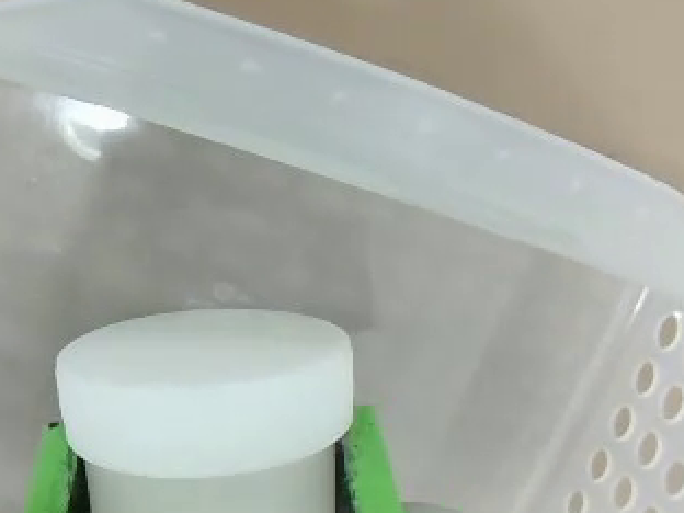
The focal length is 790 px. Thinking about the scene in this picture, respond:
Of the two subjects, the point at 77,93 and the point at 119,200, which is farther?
the point at 119,200

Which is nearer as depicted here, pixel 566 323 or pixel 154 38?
pixel 154 38

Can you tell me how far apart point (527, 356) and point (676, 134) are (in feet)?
0.20

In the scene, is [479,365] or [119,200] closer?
[119,200]

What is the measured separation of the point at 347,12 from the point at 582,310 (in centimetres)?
8.6

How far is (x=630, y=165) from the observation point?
172mm

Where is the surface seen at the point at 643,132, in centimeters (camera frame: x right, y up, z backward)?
(6.9, 2.8, -17.0)

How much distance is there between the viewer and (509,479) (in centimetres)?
19.2

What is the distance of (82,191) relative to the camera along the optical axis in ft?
0.48

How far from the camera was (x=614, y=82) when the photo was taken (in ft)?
0.54

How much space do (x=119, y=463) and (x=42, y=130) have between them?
6.5cm

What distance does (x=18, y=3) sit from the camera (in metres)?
0.07

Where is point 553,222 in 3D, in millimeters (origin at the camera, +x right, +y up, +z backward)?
(25, 4, -91)

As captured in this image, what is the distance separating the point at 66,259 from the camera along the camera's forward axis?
0.15m

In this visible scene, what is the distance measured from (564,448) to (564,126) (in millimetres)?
79

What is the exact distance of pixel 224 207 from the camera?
6.09 inches

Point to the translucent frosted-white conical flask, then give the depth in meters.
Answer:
[207, 378], 0.121 meters

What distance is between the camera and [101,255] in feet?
0.50
